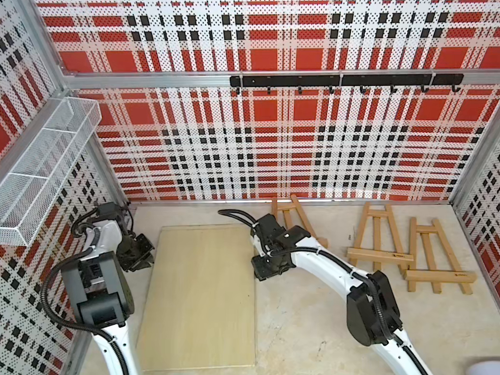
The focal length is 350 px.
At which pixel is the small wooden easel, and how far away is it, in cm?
(467, 279), 98.8 cm
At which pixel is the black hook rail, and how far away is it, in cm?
(425, 82), 90.0 cm
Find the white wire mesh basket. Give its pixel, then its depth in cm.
(10, 214), 69.5 cm
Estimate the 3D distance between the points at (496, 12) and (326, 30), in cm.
39.3
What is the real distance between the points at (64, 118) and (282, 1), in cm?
62.9
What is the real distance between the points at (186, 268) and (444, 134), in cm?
88.3
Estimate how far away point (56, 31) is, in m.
0.84
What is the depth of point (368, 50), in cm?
87.5
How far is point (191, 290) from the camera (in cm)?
99.2
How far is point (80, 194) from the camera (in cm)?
101.6
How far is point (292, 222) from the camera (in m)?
1.17
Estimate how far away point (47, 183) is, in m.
0.70
